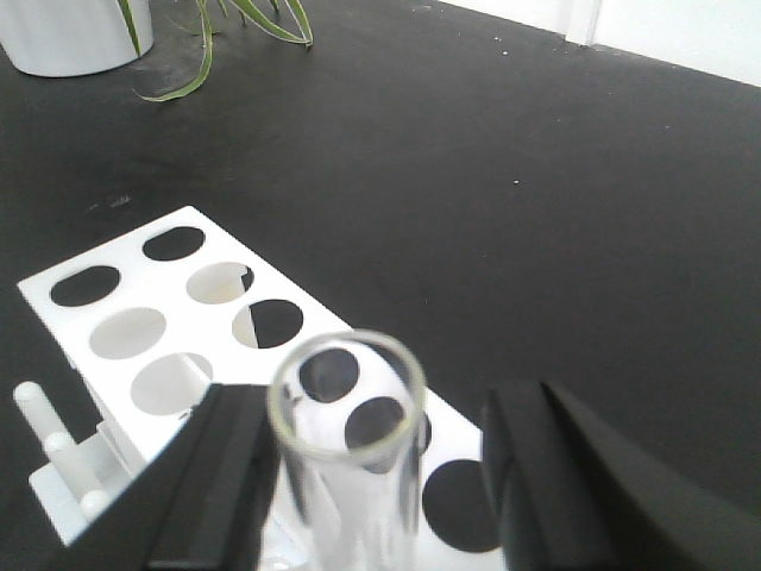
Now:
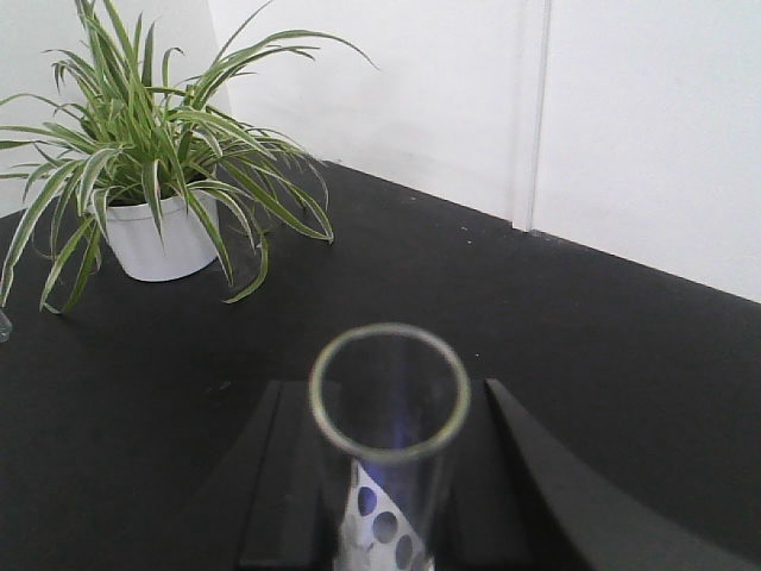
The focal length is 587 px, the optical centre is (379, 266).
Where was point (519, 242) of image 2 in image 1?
[575, 55]
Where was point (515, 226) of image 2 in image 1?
[570, 39]
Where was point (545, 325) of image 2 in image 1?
[617, 150]
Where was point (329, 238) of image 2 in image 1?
[307, 41]
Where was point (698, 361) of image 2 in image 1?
out of view
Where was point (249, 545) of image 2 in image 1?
on the gripper
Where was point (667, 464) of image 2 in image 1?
out of view
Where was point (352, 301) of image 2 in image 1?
[330, 112]
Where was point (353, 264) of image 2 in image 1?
[337, 71]
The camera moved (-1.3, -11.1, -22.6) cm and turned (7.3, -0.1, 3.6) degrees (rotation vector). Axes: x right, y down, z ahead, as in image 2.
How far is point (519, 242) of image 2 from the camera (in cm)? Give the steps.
In image 1: (575, 55)
Lens distortion: small
Without the rotation = (575, 55) rotated by (-7.3, 0.1, -3.6) degrees = (558, 125)
Shift in y = 125 − 242 = -117 px
Pixels from centre = 125 − 266 = -141 px
Depth = (focal length × move down − pixels from centre × move ahead) ÷ shift = (587 × (-11.1) − (-141) × (-22.6)) ÷ (-117) = (-6515.7 − 3186.6) ÷ (-117) = -9702.3 ÷ (-117) = 82.9 cm
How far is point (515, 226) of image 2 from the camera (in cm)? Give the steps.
In image 1: (570, 39)
Lens distortion: small
Without the rotation = (570, 39) rotated by (-7.3, 0.1, -3.6) degrees = (552, 110)
Shift in y = 110 − 226 = -116 px
Pixels from centre = 110 − 266 = -156 px
Depth = (focal length × move down − pixels from centre × move ahead) ÷ shift = (587 × (-11.1) − (-156) × (-22.6)) ÷ (-116) = (-6515.7 − 3525.6) ÷ (-116) = -10041.3 ÷ (-116) = 86.6 cm
